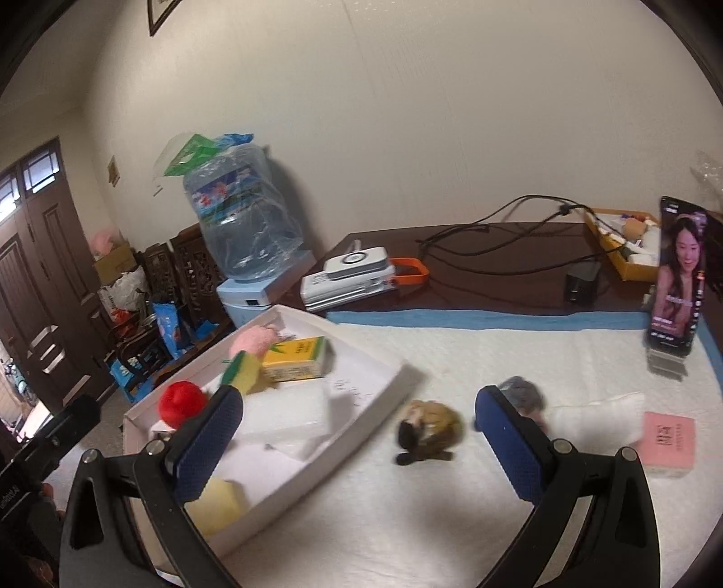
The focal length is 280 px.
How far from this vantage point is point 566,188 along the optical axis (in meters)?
0.469

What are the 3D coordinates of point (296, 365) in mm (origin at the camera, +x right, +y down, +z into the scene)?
(-70, 67, 304)

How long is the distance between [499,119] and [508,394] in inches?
23.03

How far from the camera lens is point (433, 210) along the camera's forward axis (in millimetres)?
667

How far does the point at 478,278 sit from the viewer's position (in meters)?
0.403

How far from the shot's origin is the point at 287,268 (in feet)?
2.574

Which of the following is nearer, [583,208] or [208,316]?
[583,208]

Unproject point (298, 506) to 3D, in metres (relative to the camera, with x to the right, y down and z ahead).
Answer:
(-0.050, 0.166, 0.184)

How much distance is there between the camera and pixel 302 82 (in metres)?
0.581

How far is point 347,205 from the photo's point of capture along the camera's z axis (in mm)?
767

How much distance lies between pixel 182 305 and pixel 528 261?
155.7 centimetres

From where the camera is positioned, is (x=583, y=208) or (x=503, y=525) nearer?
(x=503, y=525)

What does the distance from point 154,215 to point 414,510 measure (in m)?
1.874

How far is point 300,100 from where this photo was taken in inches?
24.33

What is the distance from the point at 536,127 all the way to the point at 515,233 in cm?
26.2

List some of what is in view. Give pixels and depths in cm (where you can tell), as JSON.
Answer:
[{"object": "white tray", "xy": [379, 382]}, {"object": "stand", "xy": [667, 363]}, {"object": "grey scrunchie", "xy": [523, 394], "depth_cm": 18.7}, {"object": "white cloth", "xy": [591, 416]}, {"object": "brown scrunchie", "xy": [429, 430], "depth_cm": 20.2}, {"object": "orange tray", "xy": [623, 244]}]

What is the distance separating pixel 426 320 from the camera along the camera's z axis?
1.153 ft

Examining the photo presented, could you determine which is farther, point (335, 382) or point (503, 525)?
point (335, 382)
